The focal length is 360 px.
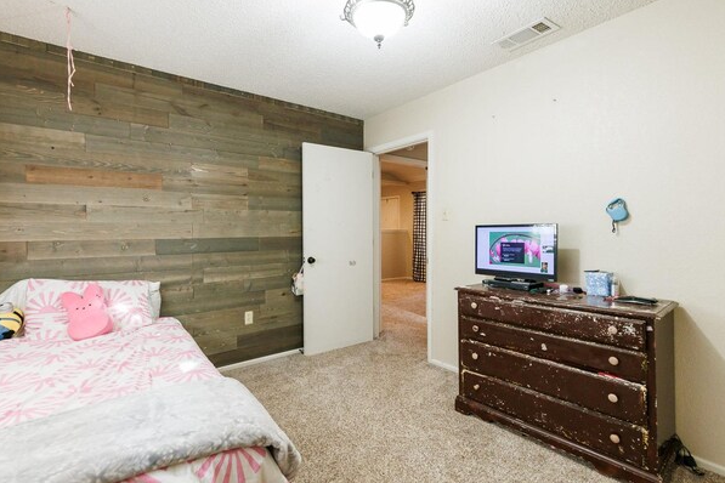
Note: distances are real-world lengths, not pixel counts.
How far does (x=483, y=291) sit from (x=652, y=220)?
1.00 metres

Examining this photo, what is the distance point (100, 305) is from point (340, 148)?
245 cm

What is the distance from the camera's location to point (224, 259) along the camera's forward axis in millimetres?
3173

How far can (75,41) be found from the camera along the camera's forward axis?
2.39 metres

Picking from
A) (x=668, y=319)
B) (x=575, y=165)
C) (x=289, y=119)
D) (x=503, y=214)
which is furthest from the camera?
(x=289, y=119)

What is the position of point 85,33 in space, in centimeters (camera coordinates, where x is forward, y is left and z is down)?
(228, 175, -132)

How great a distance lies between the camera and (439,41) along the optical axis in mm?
2357

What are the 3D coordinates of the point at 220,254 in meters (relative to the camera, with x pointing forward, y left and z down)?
(3.15, 1.24, 0.11)

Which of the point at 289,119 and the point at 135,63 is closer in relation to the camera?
the point at 135,63

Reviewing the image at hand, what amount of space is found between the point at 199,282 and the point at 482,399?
2360 mm

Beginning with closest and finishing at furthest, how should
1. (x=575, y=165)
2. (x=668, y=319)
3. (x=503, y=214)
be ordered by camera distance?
(x=668, y=319)
(x=575, y=165)
(x=503, y=214)

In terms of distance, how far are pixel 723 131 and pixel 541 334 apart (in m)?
1.36

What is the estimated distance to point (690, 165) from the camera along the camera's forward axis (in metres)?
1.88

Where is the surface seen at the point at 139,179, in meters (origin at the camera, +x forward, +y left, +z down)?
(2.76, 1.70, -0.48)

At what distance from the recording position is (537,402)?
6.62ft

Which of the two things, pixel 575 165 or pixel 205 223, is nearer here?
pixel 575 165

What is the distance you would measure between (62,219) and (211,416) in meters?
2.22

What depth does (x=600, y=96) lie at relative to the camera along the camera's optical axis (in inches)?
86.4

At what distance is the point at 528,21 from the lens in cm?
213

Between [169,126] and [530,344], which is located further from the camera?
[169,126]

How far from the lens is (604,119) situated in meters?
2.18

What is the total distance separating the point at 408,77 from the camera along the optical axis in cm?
290

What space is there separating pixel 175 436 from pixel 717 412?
249cm
